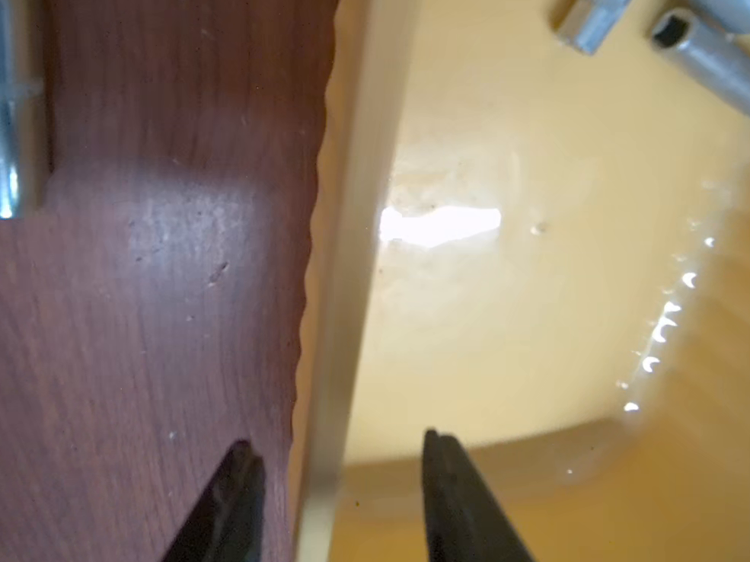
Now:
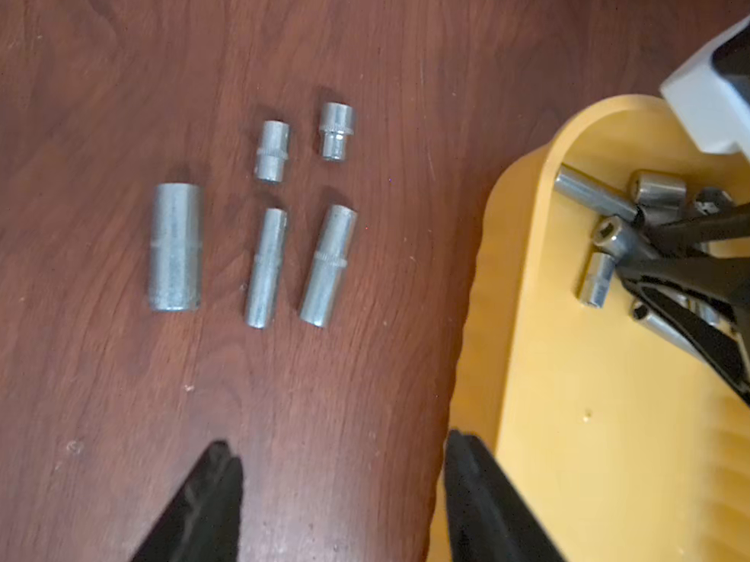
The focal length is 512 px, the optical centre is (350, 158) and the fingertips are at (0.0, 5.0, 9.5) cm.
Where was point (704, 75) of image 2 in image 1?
out of view
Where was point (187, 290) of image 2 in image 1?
out of view
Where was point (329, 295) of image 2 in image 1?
[9, 163]
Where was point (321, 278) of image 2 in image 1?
out of view
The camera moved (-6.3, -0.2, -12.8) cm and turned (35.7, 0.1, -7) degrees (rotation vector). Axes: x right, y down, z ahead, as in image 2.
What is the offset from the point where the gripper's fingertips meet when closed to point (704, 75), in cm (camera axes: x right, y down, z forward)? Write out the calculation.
In image 1: out of view, so can't triangulate
Depth ≈ 16.7 cm
Right of the camera = (x − centre x) × depth ÷ focal length = (704 − 350) × 16.7 ÷ 512 = 11.5 cm
Down from the camera = (y − centre y) × depth ÷ focal length = (75 − 158) × 16.7 ÷ 512 = -2.7 cm
Offset = (right, down, depth) − fingertips = (11.5, -2.7, 16.7) − (0.0, 5.0, 9.5) = (11.5, -7.7, 7.2) cm
Is that point where the fingertips would close? no
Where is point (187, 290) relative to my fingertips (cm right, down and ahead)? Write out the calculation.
In image 1: out of view, so can't triangulate
Depth ≈ 20.0 cm
Right of the camera ≈ -6.4 cm
Down from the camera ≈ 4.8 cm
Offset = (right, down, depth) − fingertips = (-6.4, 4.8, 20.0) − (0.0, 5.0, 9.5) = (-6.4, -0.2, 10.5) cm
Is that point where the fingertips would close? no
